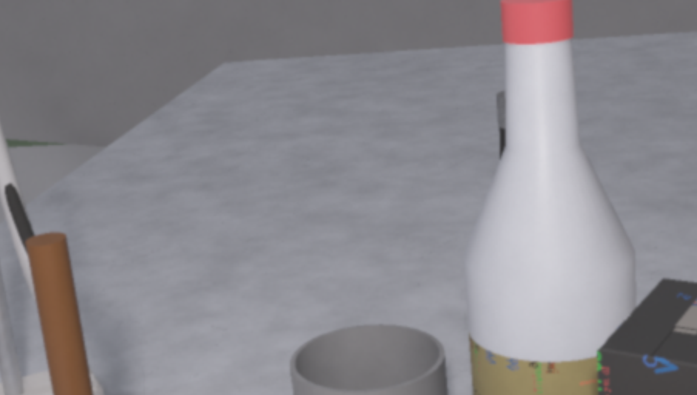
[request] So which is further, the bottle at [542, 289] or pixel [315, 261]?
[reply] pixel [315, 261]
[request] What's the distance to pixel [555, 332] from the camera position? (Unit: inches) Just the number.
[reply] 19.0
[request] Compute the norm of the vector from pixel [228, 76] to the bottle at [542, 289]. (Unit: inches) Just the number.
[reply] 62.9
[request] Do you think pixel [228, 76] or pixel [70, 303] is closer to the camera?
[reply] pixel [70, 303]
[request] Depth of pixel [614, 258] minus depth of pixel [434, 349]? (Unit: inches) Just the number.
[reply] -7.6
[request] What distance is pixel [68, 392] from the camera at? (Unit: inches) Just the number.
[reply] 19.8
